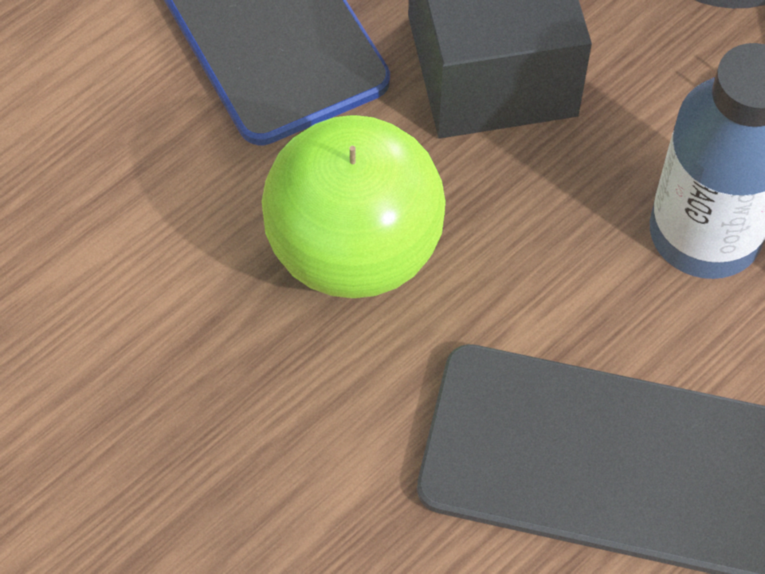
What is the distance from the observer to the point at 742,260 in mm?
759

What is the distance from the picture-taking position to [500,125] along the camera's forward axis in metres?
0.801

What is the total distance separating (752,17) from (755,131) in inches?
6.54

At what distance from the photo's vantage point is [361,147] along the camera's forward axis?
71.6 centimetres

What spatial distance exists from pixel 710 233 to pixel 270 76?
212 millimetres

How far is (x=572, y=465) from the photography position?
718mm

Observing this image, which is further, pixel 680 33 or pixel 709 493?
pixel 680 33

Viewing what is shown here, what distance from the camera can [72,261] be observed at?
771 millimetres

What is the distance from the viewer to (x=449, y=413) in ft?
2.390

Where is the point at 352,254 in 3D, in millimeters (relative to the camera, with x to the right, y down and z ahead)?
(-12, -13, 711)

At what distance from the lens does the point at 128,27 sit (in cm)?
83.0

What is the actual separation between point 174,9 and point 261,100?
66 mm

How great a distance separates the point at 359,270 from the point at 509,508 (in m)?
0.112

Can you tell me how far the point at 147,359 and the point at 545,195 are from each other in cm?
18.8

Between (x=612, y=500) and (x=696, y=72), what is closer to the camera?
(x=612, y=500)

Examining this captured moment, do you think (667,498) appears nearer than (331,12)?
Yes

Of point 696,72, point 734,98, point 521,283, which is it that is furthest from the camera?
point 696,72

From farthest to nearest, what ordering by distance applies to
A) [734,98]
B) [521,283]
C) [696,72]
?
[696,72], [521,283], [734,98]

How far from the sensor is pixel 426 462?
28.26 inches

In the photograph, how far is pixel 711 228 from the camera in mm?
732

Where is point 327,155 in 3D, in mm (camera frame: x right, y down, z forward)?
(-22, -53, 715)

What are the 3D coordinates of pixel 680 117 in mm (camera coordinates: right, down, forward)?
(118, -67, 709)

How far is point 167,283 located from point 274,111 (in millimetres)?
94
